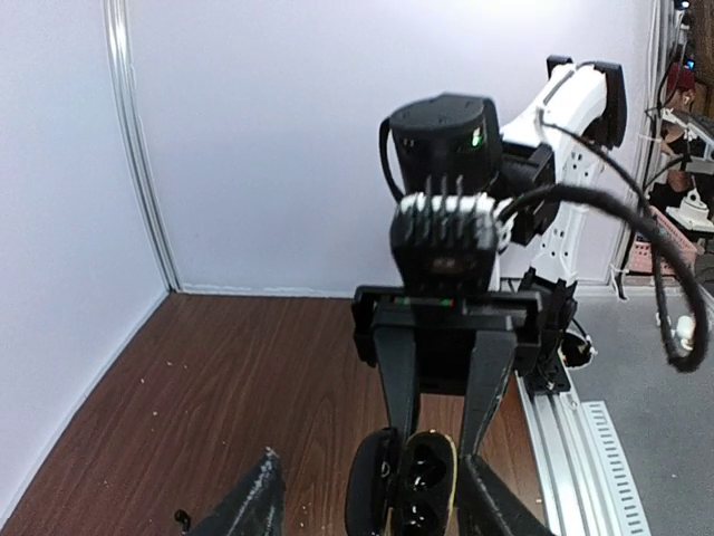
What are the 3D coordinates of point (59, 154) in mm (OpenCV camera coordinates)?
(-523, -213, 469)

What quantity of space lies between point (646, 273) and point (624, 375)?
1.280 ft

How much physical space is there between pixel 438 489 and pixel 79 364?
67.7cm

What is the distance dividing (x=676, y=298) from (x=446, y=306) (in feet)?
2.63

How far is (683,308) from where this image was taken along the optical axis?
23.97 inches

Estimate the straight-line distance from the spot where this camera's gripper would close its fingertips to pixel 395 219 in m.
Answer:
0.08

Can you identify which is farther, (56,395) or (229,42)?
(229,42)

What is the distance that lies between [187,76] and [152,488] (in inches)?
27.24

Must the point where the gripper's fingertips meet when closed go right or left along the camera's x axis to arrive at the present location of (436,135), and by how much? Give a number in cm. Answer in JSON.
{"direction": "right", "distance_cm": 3.7}

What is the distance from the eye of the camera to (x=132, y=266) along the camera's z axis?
693 millimetres

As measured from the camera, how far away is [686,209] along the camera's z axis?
3.077 ft

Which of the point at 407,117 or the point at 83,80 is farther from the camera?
the point at 83,80

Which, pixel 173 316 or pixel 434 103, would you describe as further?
pixel 173 316

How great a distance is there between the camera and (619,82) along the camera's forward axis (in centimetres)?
31.5

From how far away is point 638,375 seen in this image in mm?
487

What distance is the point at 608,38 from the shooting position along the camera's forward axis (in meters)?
0.47

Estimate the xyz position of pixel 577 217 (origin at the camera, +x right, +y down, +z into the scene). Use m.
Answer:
(0.275, -0.081, 0.434)

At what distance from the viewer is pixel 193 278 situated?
0.83 m

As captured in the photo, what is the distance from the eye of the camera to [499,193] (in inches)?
10.05

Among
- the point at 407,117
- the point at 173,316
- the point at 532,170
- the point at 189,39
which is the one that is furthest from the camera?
the point at 173,316

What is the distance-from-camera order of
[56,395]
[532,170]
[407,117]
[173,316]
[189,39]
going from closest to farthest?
1. [407,117]
2. [532,170]
3. [56,395]
4. [189,39]
5. [173,316]

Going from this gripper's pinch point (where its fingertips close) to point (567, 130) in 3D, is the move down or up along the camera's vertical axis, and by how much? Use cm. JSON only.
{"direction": "up", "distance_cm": 18.9}

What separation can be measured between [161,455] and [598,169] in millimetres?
701

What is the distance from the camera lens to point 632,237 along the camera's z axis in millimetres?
637

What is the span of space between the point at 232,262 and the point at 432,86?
21.45 inches

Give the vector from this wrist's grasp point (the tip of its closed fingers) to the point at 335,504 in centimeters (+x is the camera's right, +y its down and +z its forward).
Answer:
(-3.7, 20.3, 28.4)

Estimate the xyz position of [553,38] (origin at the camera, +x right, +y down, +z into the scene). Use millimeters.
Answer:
(316, -406, 490)
